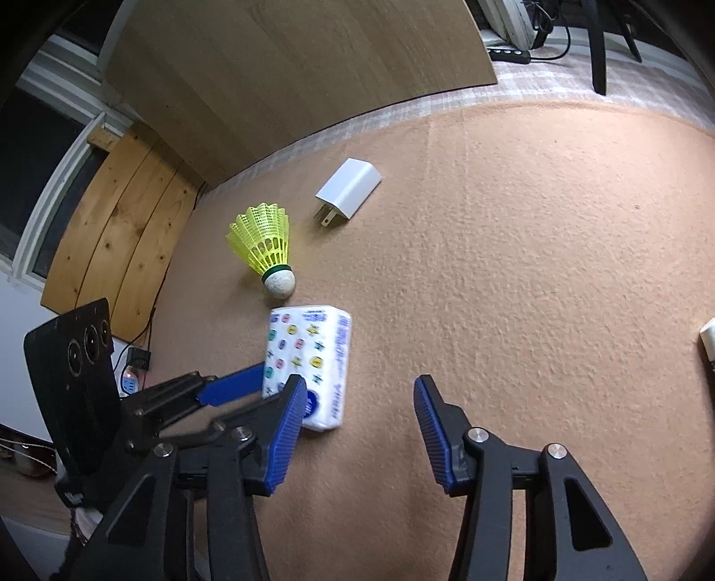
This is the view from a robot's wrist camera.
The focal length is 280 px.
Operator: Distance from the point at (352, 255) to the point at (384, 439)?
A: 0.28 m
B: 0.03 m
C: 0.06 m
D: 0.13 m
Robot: D
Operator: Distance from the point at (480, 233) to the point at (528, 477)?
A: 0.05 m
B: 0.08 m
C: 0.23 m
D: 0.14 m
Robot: D
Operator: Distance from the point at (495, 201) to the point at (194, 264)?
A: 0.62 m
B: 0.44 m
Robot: B
